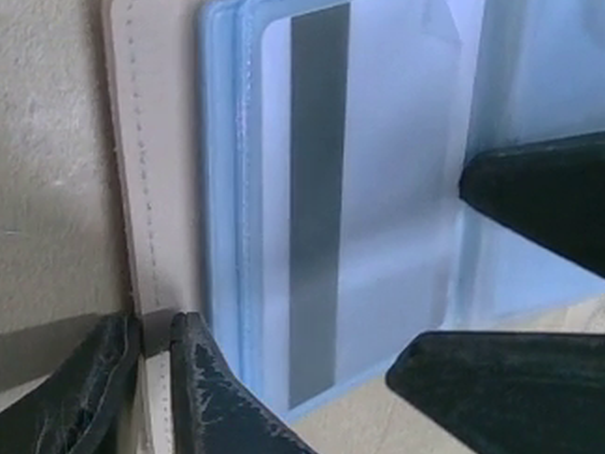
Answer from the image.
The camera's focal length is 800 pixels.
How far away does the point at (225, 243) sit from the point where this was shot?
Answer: Roughly 15.0 centimeters from the viewpoint.
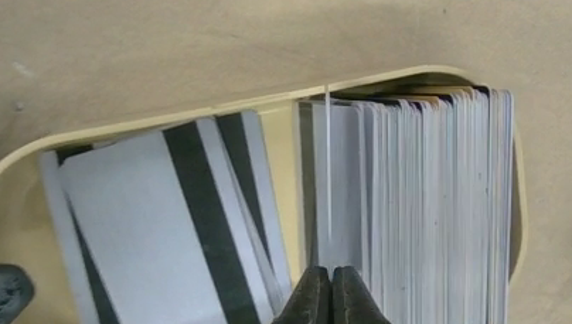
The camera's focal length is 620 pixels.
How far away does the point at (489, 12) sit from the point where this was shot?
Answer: Roughly 25.7 centimeters from the viewpoint.
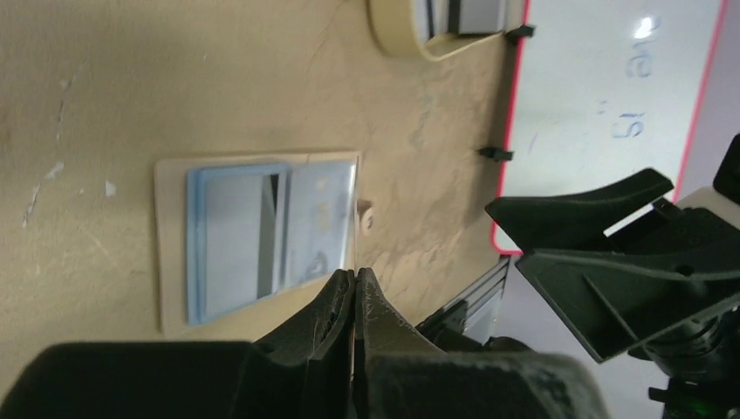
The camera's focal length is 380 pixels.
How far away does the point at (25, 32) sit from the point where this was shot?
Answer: Roughly 14.1 centimeters from the viewpoint.
